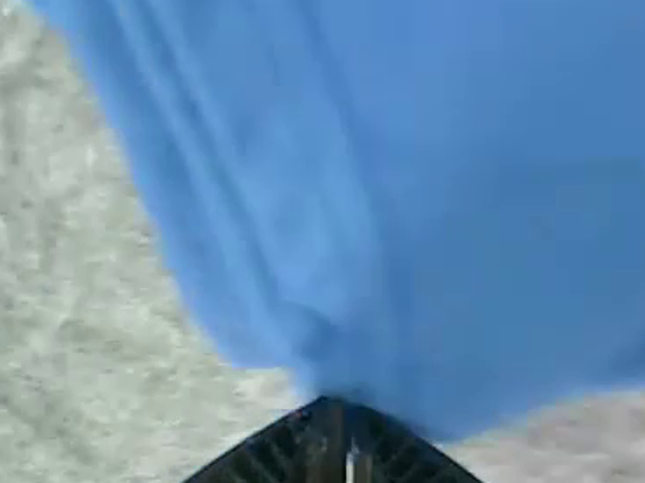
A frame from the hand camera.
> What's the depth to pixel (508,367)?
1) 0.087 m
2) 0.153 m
2
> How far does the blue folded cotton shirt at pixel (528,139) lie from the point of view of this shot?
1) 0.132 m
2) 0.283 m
1
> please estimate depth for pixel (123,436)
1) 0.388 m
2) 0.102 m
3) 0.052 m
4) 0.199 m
4
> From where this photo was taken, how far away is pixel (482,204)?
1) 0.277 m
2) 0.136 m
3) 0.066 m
2
